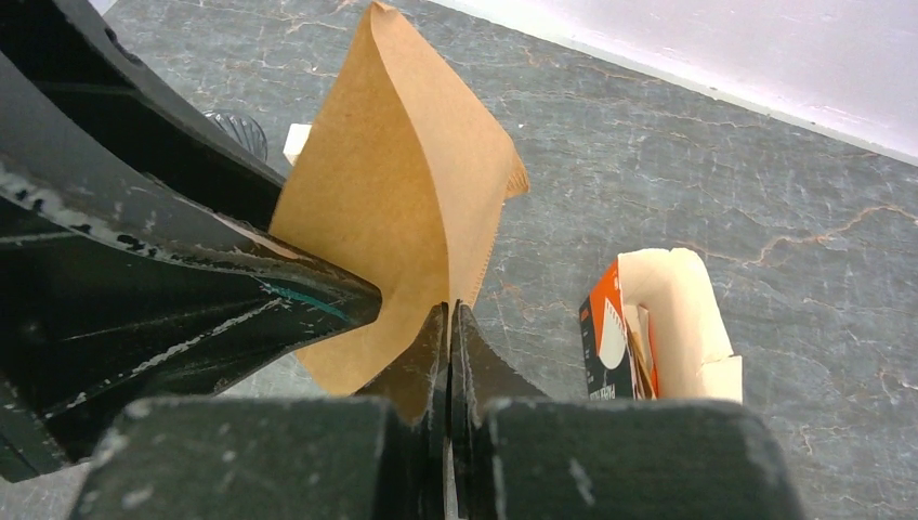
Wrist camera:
- Looking at this photo, what's the depth of the brown paper coffee filter? A rough figure will do.
- 5 inches
- Are you pointing at the brown paper coffee filter closely enough that the miss is under 0.86 inches?
[A] Yes
[B] No
- B
